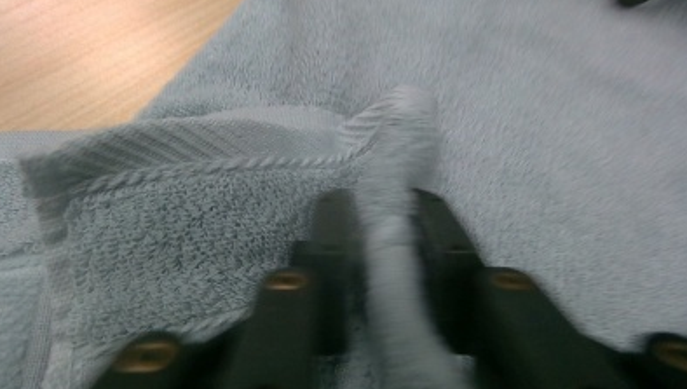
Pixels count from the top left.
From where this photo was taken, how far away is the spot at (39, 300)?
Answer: About 9.0 centimetres.
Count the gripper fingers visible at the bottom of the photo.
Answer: There are two gripper fingers.
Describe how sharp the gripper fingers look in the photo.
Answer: Blurry and out of focus.
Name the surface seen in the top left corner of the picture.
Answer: It is a light brown, wood-grained surface, like a tabletop.
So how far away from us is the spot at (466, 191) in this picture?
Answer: About 14.4 centimetres.
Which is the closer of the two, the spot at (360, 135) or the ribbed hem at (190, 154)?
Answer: The ribbed hem at (190, 154).
